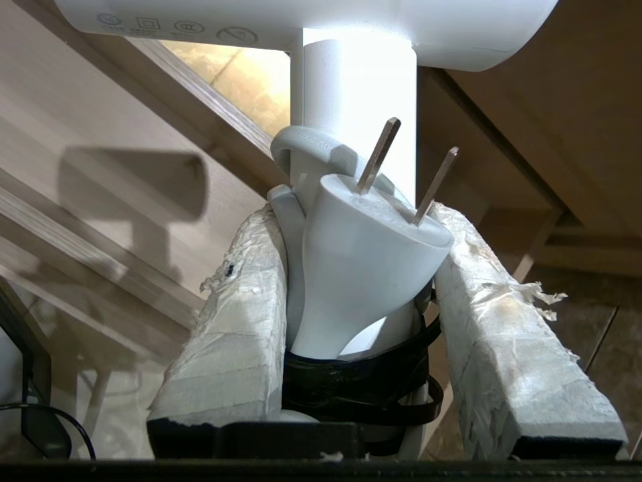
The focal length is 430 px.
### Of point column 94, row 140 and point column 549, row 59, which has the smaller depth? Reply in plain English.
Of point column 94, row 140 and point column 549, row 59, the one in front from the camera's view is point column 549, row 59.

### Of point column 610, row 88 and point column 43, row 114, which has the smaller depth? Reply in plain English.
Of point column 610, row 88 and point column 43, row 114, the one in front from the camera's view is point column 610, row 88.

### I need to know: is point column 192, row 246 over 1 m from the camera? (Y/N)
N

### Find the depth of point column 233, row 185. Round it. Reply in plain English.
The distance between the lens and point column 233, row 185 is 0.53 m.

